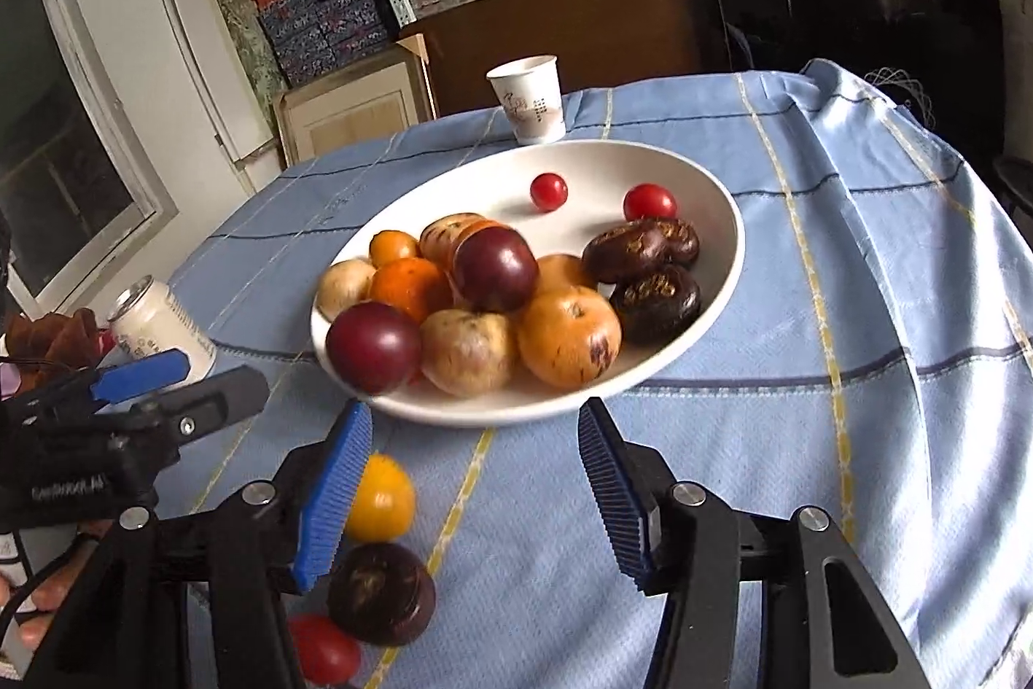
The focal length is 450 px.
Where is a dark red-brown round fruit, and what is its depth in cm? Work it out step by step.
Pixel: (374, 343)
Opposite edges: (345, 309), (404, 383)
Span in the image = sqrt((404 - 345)^2 + (383 - 309)^2) = 95 px
Physical span: about 3.8 cm
Depth = focal length * physical span / span in the image = 450 * 3.8 / 95 = 18.0 cm
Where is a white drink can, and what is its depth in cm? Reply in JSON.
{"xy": [147, 320], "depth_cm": 26.3}
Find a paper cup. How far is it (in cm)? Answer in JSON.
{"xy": [528, 93], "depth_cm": 40.6}
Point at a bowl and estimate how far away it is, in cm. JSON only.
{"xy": [492, 185], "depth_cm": 34.9}
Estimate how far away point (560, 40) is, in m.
1.077
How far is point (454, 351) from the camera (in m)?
0.182
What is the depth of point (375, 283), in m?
0.239
